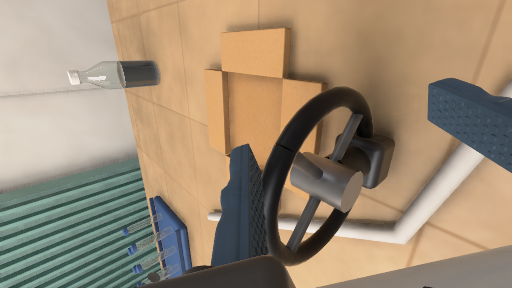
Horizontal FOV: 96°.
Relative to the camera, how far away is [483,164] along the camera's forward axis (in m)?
0.189

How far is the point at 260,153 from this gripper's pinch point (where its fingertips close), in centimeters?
26.1

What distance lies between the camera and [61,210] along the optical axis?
1324 millimetres

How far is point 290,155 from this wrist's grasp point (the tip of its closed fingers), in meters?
0.022

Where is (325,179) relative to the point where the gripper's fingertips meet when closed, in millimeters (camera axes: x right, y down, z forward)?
(55, 20, 46)

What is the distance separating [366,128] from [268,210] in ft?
0.438

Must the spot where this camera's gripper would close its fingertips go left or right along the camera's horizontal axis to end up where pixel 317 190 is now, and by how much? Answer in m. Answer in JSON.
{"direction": "right", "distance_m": 0.050}

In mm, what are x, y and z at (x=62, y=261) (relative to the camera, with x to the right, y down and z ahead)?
(-1210, 735, 1442)

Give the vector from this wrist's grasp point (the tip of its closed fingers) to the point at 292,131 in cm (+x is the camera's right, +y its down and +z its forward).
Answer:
(2.3, -1.5, 0.8)

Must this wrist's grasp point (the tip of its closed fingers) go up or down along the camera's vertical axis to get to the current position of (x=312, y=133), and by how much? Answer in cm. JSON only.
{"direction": "up", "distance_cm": 2.1}

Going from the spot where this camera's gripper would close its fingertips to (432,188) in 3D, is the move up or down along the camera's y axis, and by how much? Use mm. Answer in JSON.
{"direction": "down", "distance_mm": 33}

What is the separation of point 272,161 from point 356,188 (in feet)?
0.290

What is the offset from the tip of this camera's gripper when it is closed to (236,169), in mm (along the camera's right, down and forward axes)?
(-10, 5, -23)

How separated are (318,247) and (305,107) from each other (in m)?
0.142

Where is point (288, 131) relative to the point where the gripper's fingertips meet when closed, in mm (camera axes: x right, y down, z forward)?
(20, -16, 8)

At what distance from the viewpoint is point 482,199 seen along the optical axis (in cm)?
19.6

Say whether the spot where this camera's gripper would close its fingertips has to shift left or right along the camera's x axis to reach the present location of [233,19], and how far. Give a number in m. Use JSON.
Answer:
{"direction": "left", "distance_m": 0.036}

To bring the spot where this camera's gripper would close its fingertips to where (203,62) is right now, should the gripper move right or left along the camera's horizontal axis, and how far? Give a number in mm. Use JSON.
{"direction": "left", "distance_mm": 106}

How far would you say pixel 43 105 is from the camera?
4.223 ft

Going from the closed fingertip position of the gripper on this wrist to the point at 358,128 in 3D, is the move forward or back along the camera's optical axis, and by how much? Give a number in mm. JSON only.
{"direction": "forward", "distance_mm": 87}
